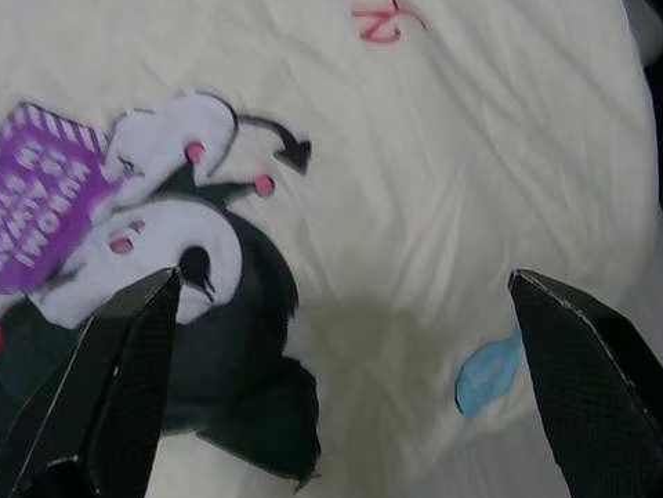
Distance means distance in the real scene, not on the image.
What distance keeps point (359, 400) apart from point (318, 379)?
0.024m

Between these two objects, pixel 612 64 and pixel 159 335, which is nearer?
pixel 159 335

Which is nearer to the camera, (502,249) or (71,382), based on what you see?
(71,382)

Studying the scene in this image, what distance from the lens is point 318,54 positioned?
0.309 m

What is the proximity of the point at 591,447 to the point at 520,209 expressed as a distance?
22.3 cm

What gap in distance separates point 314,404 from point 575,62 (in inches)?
9.79

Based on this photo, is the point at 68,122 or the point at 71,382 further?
the point at 68,122

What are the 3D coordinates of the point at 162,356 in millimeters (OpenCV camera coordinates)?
(-30, 19, 99)

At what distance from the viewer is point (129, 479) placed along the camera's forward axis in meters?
0.080

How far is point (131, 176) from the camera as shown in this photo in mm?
282

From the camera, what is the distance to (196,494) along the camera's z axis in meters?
0.248

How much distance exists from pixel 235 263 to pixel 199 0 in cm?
17.6

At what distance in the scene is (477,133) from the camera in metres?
0.299

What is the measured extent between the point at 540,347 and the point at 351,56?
0.788ft

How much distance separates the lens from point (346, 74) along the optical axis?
305mm

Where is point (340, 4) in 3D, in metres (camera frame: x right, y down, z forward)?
(0.005, -0.145, 0.322)

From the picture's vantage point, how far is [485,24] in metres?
0.331

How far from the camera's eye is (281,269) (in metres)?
0.268

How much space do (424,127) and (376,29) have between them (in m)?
0.070

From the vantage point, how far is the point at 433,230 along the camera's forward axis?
27.9 cm

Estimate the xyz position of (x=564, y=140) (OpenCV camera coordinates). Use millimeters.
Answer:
(130, -61, 313)
